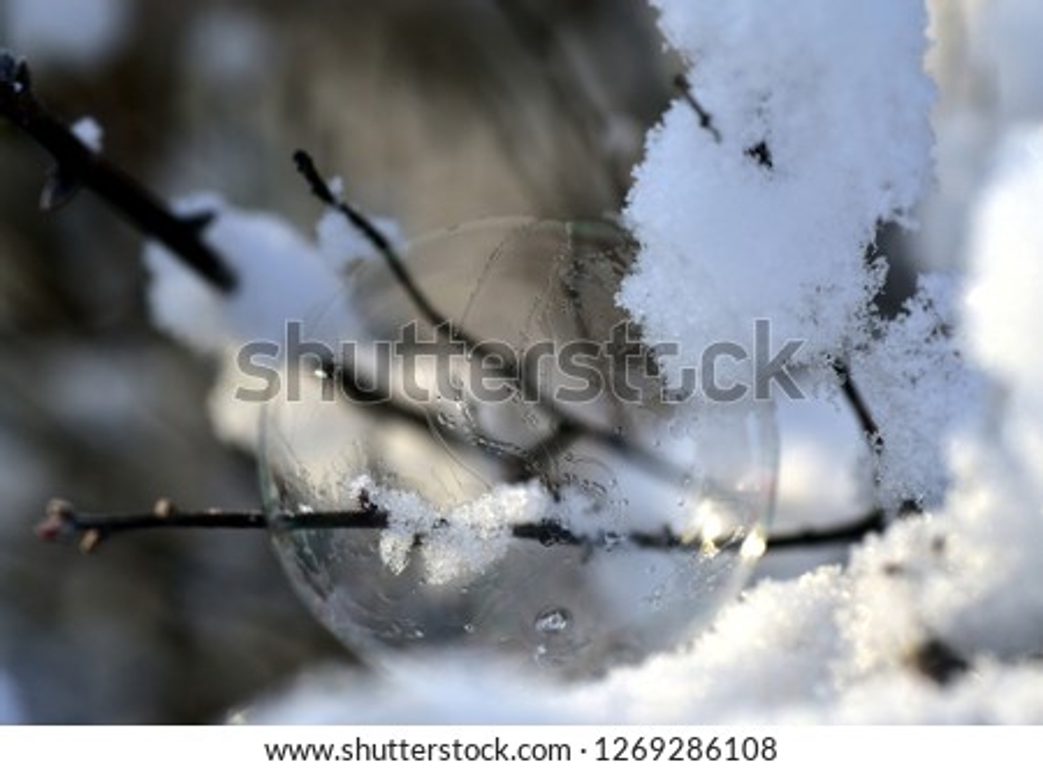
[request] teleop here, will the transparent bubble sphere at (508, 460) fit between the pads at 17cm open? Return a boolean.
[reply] true
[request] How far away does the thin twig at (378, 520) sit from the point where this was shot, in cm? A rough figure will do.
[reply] 23
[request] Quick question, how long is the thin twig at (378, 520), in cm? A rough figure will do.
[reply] 11
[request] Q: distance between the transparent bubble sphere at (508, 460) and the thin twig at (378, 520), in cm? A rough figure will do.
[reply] 2
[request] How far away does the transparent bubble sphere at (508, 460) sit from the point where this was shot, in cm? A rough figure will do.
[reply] 24
